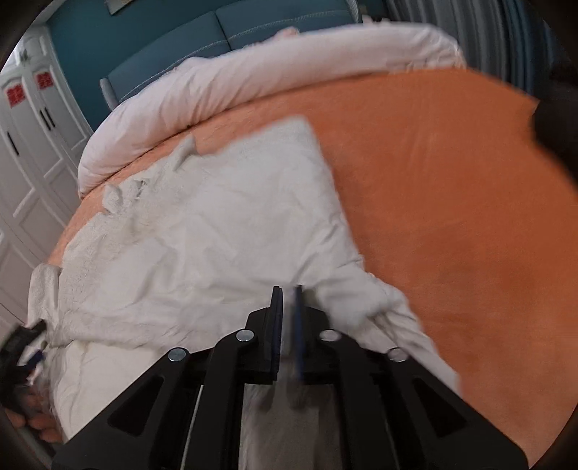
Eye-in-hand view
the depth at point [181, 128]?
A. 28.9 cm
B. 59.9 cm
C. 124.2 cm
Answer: B. 59.9 cm
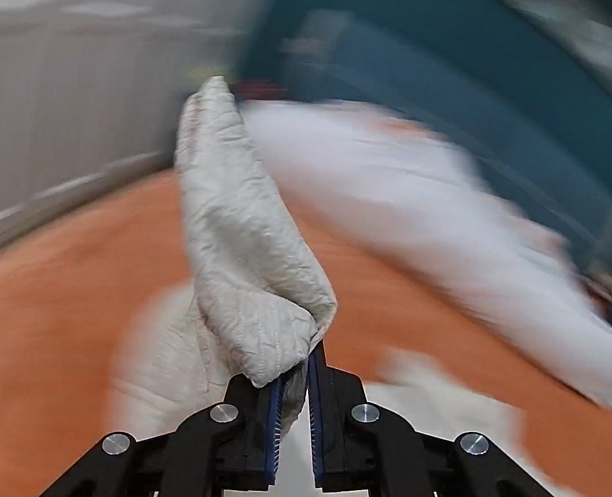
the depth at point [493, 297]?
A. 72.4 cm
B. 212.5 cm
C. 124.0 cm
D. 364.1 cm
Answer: A. 72.4 cm
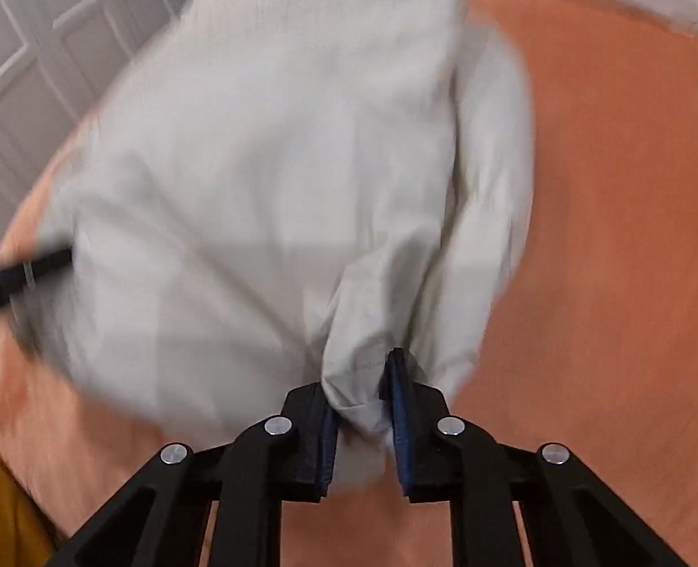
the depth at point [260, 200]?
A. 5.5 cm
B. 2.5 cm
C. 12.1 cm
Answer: C. 12.1 cm
